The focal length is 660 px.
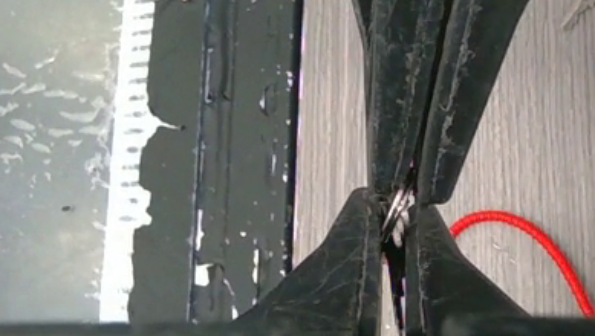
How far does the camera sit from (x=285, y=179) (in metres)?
0.391

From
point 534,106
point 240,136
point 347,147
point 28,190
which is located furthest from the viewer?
point 28,190

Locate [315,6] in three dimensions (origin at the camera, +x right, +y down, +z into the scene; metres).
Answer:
(0.012, -0.096, 0.395)

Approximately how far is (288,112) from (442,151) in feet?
0.955

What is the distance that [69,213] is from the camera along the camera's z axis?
0.458 m

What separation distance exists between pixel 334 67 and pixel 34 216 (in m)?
0.229

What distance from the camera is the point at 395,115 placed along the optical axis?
0.340 ft

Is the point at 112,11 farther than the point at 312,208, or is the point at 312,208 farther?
the point at 112,11

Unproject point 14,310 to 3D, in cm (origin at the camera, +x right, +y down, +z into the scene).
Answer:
(-18.0, 9.2, 47.0)

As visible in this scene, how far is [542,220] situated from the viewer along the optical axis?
31.9cm

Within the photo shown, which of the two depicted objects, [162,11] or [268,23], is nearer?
[268,23]

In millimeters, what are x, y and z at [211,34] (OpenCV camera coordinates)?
(-51, -84, 424)

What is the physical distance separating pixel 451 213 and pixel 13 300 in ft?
0.984

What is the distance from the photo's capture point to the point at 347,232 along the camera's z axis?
11.8 centimetres

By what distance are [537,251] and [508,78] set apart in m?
0.091

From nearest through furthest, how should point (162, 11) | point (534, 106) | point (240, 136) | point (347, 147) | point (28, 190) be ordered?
point (534, 106) < point (347, 147) < point (240, 136) < point (162, 11) < point (28, 190)

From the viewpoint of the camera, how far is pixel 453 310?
0.083m

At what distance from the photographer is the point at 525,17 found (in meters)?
0.334

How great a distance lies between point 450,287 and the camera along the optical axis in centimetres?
9.1

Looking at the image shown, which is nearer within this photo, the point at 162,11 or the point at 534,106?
the point at 534,106

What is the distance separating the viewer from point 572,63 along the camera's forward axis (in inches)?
12.60

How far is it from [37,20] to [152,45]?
0.340 ft
